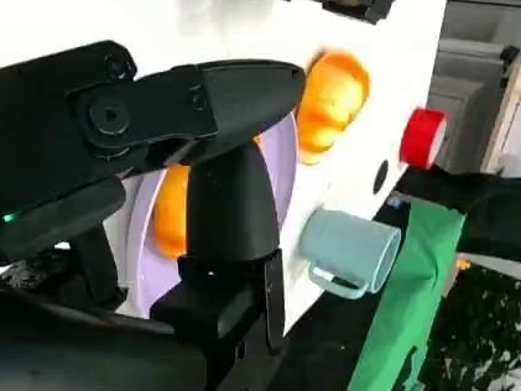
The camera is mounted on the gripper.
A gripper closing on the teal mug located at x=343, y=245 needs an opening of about 0.113 m.
